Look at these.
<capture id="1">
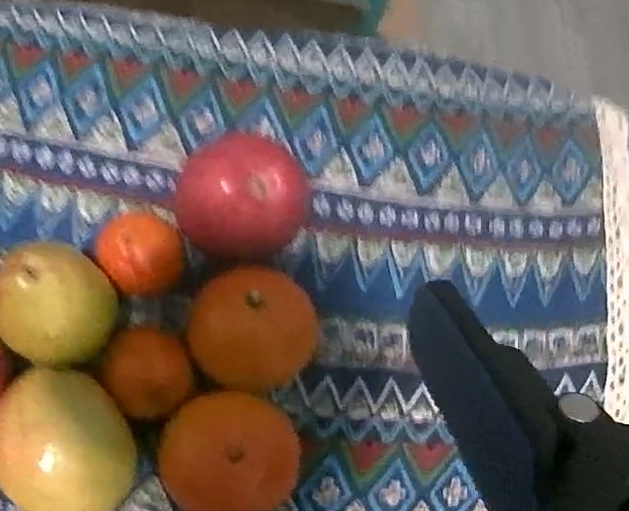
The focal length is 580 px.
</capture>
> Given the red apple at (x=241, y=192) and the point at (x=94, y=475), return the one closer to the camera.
The point at (x=94, y=475).
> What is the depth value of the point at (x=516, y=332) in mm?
338 millimeters.
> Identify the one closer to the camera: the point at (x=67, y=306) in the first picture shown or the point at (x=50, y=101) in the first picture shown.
The point at (x=67, y=306) in the first picture shown.
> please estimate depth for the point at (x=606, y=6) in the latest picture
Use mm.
1015 millimeters.
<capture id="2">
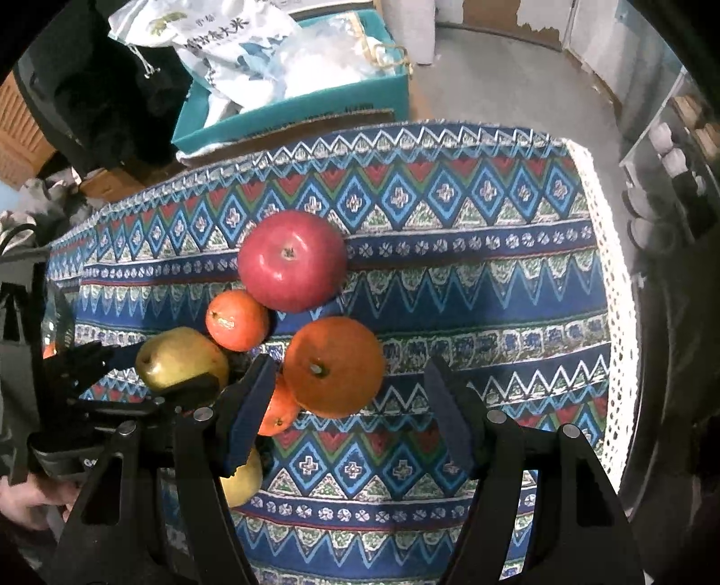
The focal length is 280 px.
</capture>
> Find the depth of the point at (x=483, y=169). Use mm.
189 millimeters.
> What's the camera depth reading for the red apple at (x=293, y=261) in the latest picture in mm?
159 millimeters.
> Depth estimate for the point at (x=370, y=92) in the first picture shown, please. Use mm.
358 millimeters.
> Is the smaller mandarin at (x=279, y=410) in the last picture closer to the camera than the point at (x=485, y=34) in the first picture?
Yes.
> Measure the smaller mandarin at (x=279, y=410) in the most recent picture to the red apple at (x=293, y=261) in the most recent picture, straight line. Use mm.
94 millimeters.
